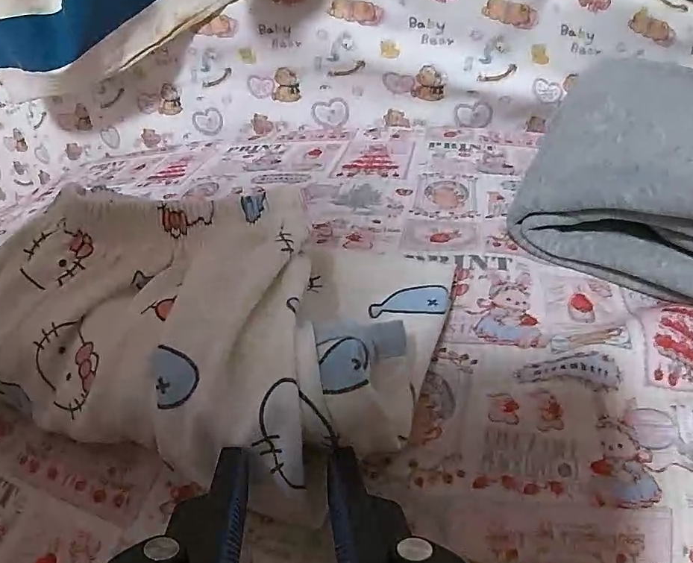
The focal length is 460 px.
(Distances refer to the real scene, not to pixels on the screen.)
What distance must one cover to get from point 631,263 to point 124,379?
21.5cm

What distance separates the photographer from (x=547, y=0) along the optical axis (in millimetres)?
303

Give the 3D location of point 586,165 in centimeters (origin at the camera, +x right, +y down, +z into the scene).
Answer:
(11.3, -5.7, 19.0)

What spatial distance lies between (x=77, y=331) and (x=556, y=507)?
0.173 m

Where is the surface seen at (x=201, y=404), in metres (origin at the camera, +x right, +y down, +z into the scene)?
(-0.039, 0.032, 0.114)

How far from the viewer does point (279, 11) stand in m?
0.352

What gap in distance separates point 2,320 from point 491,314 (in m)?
0.206

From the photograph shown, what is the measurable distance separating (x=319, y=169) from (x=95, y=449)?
0.800 feet

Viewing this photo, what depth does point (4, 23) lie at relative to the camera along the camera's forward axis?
297 mm

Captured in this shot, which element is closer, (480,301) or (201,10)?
(480,301)

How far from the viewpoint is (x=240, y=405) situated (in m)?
0.115

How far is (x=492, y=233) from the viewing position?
0.772 ft

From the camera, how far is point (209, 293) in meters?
0.136

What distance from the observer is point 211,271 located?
0.471ft

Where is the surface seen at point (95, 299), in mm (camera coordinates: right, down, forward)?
(-92, 5, 151)

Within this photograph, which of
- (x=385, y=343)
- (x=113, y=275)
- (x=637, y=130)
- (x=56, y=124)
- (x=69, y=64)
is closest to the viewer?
(x=385, y=343)

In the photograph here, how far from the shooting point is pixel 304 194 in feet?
0.975

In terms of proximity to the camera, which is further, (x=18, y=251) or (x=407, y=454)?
(x=18, y=251)

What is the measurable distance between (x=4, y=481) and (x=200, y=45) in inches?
15.70

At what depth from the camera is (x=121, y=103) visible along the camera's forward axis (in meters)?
0.438

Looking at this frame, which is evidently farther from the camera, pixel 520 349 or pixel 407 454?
pixel 520 349

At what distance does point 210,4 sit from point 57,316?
0.337 m

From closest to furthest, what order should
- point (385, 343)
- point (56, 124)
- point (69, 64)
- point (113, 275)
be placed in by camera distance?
point (385, 343)
point (113, 275)
point (69, 64)
point (56, 124)
